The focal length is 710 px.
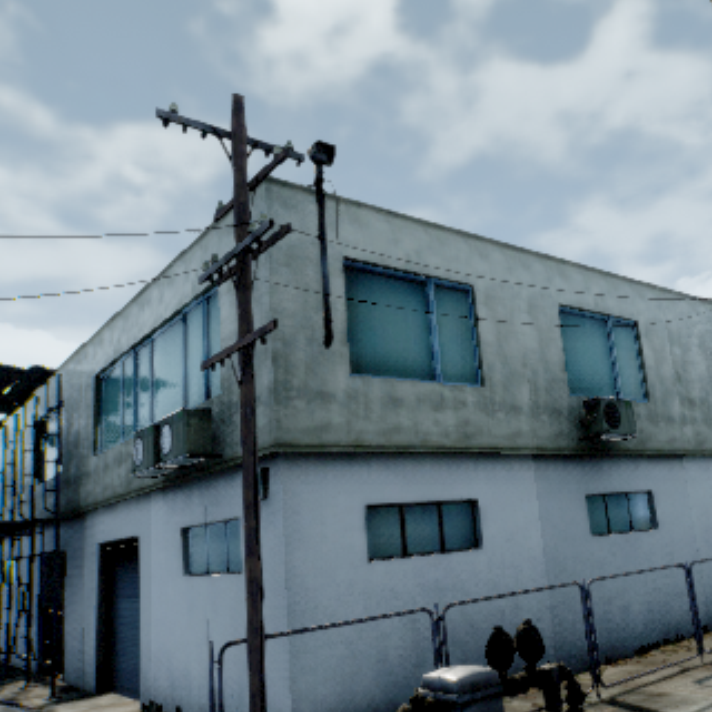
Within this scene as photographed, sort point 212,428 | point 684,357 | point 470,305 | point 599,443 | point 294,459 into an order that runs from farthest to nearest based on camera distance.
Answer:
point 684,357
point 599,443
point 470,305
point 212,428
point 294,459

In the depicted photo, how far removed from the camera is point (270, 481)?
12667mm

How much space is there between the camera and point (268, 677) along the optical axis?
12093 mm

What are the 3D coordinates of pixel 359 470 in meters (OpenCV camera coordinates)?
(0.10, 2.17, 13.26)

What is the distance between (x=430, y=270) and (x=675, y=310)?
982cm

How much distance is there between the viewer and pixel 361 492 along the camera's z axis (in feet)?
43.2

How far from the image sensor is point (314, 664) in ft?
38.7

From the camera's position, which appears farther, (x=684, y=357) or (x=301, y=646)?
(x=684, y=357)

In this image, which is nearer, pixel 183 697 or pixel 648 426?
pixel 183 697

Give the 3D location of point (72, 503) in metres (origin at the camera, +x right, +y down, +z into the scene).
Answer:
(-8.47, 4.58, 22.66)

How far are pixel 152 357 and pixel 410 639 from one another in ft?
31.5

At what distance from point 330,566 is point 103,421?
11417mm

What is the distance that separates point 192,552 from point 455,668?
24.1ft

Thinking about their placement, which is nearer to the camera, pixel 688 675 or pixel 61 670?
pixel 688 675

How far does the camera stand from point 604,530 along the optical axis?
17.0m

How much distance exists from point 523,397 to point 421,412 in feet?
10.3

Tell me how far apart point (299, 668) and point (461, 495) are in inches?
187

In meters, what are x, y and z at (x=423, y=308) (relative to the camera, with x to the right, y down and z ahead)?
(1.50, -0.98, 15.29)

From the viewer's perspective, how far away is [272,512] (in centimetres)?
1250

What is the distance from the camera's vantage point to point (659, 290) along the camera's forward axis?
2061cm

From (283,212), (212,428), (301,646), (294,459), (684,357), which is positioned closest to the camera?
(301,646)

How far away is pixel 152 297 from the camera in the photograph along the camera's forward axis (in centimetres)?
1821

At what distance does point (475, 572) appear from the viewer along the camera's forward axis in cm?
1416
